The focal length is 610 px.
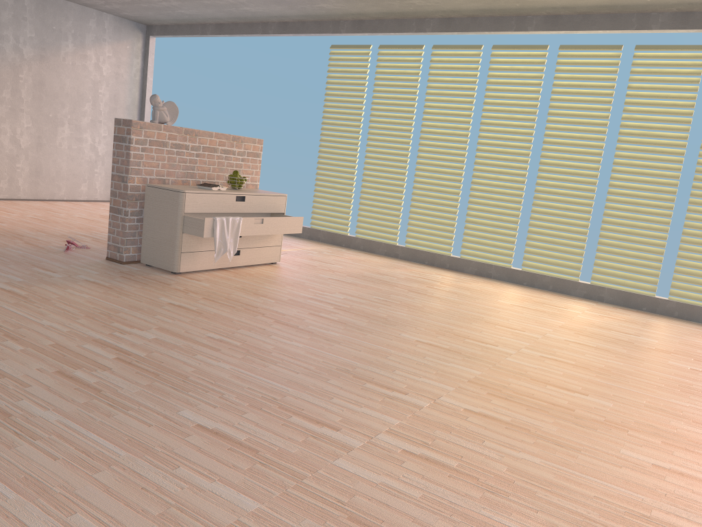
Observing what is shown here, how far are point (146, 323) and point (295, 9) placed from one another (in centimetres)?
452

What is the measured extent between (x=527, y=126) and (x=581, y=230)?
1.09 metres

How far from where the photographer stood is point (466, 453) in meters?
2.12

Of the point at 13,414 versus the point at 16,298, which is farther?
the point at 16,298

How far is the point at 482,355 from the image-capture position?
3337 mm

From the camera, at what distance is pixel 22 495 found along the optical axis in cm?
157

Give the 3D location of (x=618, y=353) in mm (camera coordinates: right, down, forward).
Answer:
(1635, 552, 3722)

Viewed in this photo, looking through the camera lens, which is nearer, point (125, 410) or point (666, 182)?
point (125, 410)

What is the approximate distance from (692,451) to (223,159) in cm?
402

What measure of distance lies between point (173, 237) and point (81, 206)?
388cm

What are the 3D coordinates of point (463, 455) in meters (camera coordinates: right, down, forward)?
(0.39, 0.66, 2.10)

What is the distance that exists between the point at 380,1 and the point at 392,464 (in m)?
4.88

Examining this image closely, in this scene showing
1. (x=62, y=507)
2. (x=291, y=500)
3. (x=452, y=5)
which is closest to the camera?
(x=62, y=507)

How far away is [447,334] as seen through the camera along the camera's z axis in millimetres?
3674

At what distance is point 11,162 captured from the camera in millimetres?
7287

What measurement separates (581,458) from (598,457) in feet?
0.26

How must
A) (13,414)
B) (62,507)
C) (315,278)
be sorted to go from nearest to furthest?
(62,507) < (13,414) < (315,278)

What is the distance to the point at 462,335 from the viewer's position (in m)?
3.68

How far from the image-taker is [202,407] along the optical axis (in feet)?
7.30

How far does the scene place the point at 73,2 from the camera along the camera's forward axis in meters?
7.52

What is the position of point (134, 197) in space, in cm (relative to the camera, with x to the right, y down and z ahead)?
(-160, -49, 449)

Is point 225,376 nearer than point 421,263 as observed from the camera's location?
Yes

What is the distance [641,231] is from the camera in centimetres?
525
